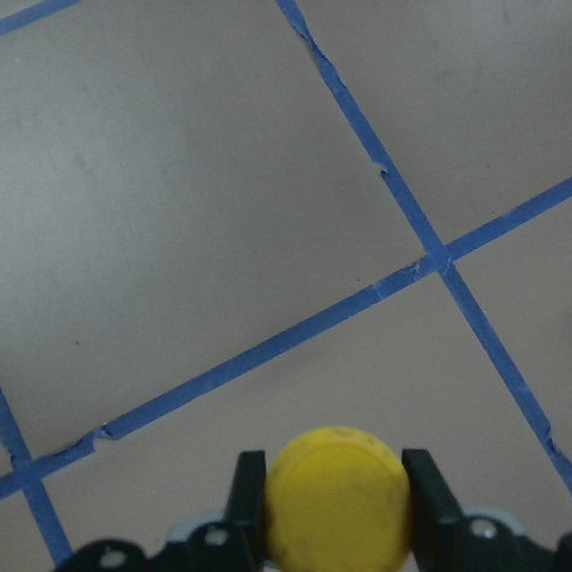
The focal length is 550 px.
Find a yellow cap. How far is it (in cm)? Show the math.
Pixel: (339, 501)
Opposite edges: (266, 499), (409, 499)
Apparent size = 409 − 266 = 143 px
Physical size ≈ 3.6 cm
Distance from the camera = focal length × physical size / apparent size = 550 × 3.6 / 143 = 13.8 cm
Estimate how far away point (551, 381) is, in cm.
29.2
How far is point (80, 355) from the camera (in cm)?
28.7
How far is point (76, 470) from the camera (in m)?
0.276
